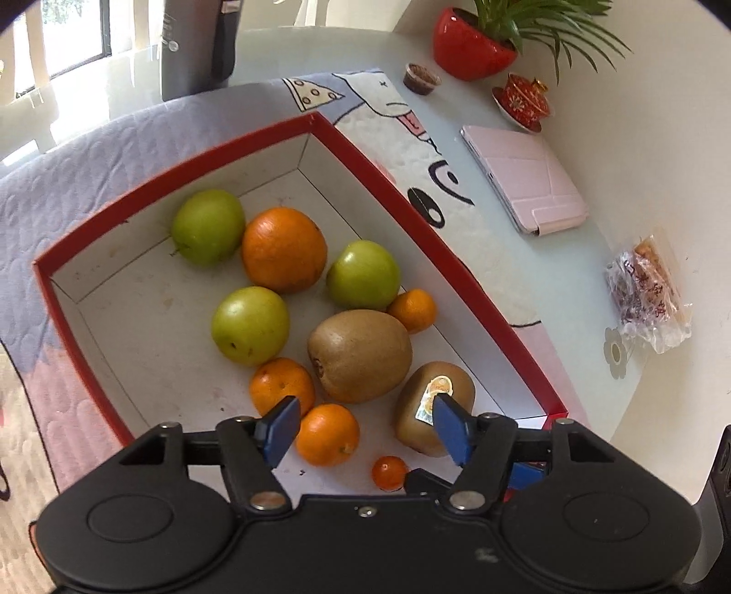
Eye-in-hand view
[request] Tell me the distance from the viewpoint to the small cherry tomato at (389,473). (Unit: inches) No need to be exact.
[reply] 8 inches
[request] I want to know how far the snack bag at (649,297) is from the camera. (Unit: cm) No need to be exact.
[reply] 39 centimetres
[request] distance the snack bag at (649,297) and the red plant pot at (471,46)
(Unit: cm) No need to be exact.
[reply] 49 centimetres
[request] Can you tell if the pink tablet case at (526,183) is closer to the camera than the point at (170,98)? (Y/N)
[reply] N
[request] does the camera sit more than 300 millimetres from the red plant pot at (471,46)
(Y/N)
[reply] Y
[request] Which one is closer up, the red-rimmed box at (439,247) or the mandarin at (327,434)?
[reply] the mandarin
